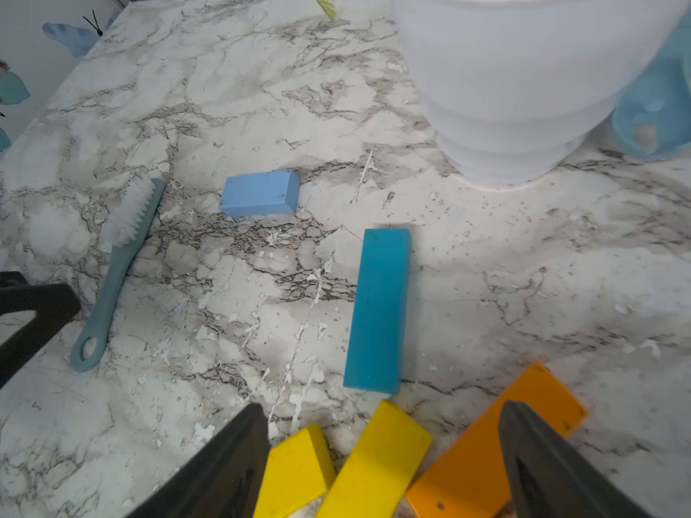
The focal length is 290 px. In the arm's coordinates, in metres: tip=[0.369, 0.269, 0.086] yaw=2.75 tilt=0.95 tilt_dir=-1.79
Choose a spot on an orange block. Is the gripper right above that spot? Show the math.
Orange block: at (463, 488)
Going straight down, the gripper lands at: (407, 419)
Gap right in the picture: about 0.024 m
Gap up in the picture: about -0.027 m
Picture right, in the arm's axes = (cos(yaw), sin(yaw)) = (cos(2.75), sin(2.75)) = (-0.924, 0.382)
Picture up, in the arm's axes = (-sin(yaw), cos(yaw)) = (-0.382, -0.924)
Move = gap right * picture right + gap up * picture up = 0.024 * (-0.924, 0.382) + (-0.027) * (-0.382, -0.924) = (-0.012, 0.034) m
Target = tip + move = (0.369, 0.269) + (-0.012, 0.034) = (0.357, 0.303) m
Length of the move = sqrt((-0.012)^2 + 0.034^2) = 0.036 m
Lined up (within 0.02 m)? 0.036 >= 0.02, so no
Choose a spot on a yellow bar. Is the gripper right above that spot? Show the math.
Yellow bar: at (376, 473)
Going straight down, the gripper lands at: (407, 419)
Gap right in the picture: about -0.016 m
Gap up in the picture: about -0.023 m
Picture right, in the arm's axes = (cos(yaw), sin(yaw)) = (cos(2.75), sin(2.75)) = (-0.924, 0.382)
Picture up, in the arm's axes = (-sin(yaw), cos(yaw)) = (-0.382, -0.924)
Move = gap right * picture right + gap up * picture up = -0.016 * (-0.924, 0.382) + (-0.023) * (-0.382, -0.924) = (0.024, 0.015) m
Target = tip + move = (0.369, 0.269) + (0.024, 0.015) = (0.393, 0.284) m
Length of the move = sqrt(0.024^2 + 0.015^2) = 0.028 m
Lined up (within 0.02 m)? 0.028 >= 0.02, so no
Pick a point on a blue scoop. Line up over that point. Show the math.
Blue scoop: at (658, 119)
Going straight down, the gripper lands at: (407, 419)
Gap right in the picture: about 0.140 m
Gap up in the picture: about 0.129 m
Picture right, in the arm's axes = (cos(yaw), sin(yaw)) = (cos(2.75), sin(2.75)) = (-0.924, 0.382)
Picture up, in the arm's axes = (-sin(yaw), cos(yaw)) = (-0.382, -0.924)
Move = gap right * picture right + gap up * picture up = 0.140 * (-0.924, 0.382) + 0.129 * (-0.382, -0.924) = (-0.179, -0.066) m
Target = tip + move = (0.369, 0.269) + (-0.179, -0.066) = (0.190, 0.203) m
Length of the move = sqrt((-0.179)^2 + (-0.066)^2) = 0.191 m
Lined up to begin with (within 0.02 m)? 0.191 >= 0.02, so no
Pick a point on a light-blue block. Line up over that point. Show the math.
Light-blue block: at (261, 193)
Going straight down, the gripper lands at: (407, 419)
Gap right in the picture: about -0.105 m
Gap up in the picture: about 0.143 m
Picture right, in the arm's axes = (cos(yaw), sin(yaw)) = (cos(2.75), sin(2.75)) = (-0.924, 0.382)
Picture up, in the arm's axes = (-sin(yaw), cos(yaw)) = (-0.382, -0.924)
Move = gap right * picture right + gap up * picture up = -0.105 * (-0.924, 0.382) + 0.143 * (-0.382, -0.924) = (0.042, -0.172) m
Target = tip + move = (0.369, 0.269) + (0.042, -0.172) = (0.411, 0.097) m
Length of the move = sqrt(0.042^2 + (-0.172)^2) = 0.177 m
Lined up to begin with (within 0.02 m)? 0.177 >= 0.02, so no
